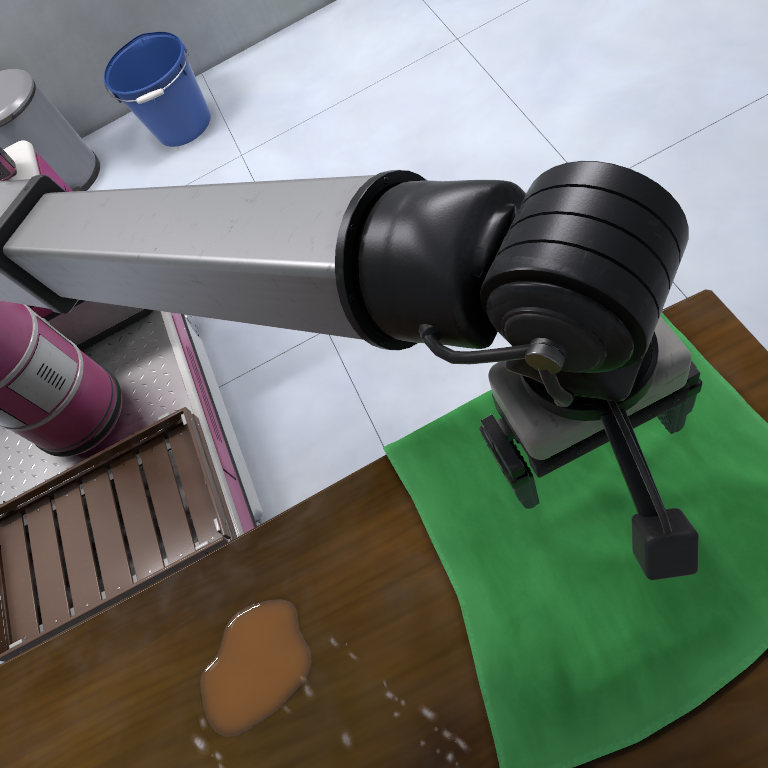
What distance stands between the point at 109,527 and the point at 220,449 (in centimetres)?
27.8

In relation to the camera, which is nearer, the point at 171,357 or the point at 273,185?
the point at 273,185

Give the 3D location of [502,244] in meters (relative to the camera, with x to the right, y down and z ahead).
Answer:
(0.050, -0.059, 0.303)

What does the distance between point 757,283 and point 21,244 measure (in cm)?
159.6

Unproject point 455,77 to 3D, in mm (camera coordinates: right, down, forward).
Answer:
(225, -964, 2250)

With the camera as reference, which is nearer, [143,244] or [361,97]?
[143,244]

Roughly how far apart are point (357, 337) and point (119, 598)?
1.190 metres

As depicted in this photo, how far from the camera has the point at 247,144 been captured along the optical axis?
2.363 metres

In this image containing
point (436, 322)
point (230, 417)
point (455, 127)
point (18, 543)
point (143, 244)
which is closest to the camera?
point (436, 322)

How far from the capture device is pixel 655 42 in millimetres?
2095

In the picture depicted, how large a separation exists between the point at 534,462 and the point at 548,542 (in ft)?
0.507

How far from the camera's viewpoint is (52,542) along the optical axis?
152.3 cm

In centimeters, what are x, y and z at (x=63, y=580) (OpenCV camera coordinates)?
(-66.0, 40.5, 147.4)

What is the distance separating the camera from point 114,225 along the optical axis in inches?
19.50

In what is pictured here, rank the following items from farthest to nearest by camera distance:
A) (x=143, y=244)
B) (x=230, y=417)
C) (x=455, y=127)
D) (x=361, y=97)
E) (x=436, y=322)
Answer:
(x=361, y=97) > (x=455, y=127) > (x=230, y=417) > (x=143, y=244) > (x=436, y=322)

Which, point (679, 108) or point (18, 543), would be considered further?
point (679, 108)

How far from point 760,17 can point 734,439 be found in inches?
79.92

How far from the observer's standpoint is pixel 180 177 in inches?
93.50

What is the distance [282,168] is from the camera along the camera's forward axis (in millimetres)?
2265

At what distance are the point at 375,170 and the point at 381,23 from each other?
68.3 centimetres

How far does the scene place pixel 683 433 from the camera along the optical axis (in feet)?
1.752

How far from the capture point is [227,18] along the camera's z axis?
2499mm

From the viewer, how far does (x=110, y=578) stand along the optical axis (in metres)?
1.447
